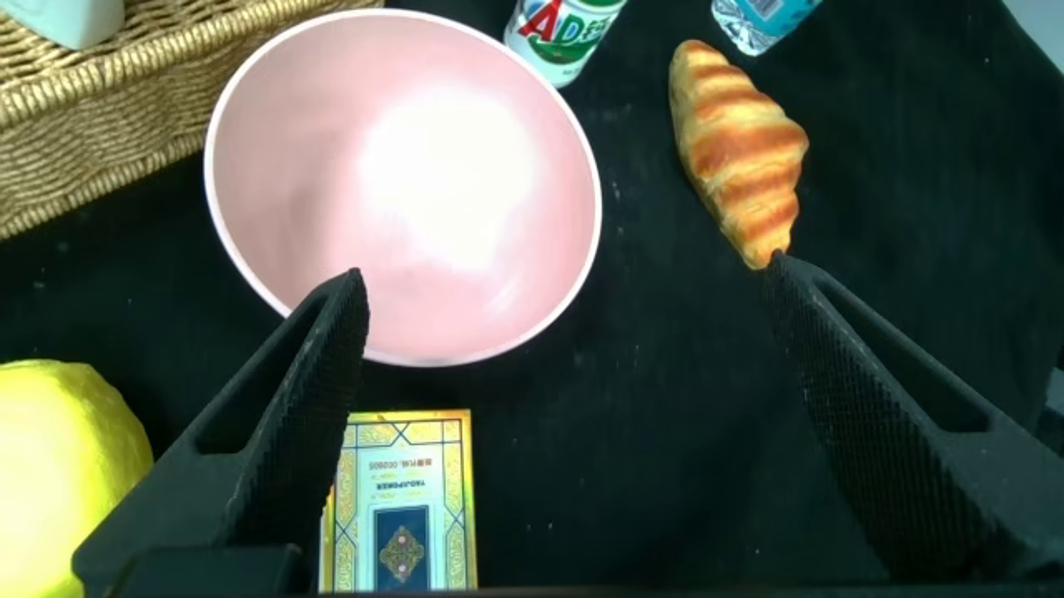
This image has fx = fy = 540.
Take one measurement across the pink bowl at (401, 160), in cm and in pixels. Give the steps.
Real size ≈ 14.7 cm
Edges: (223, 93), (584, 277)
Apparent size = √((584 − 223)² + (277 − 93)²) = 405 px
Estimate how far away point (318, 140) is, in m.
0.24
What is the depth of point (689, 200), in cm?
33.7
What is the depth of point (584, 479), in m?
0.26
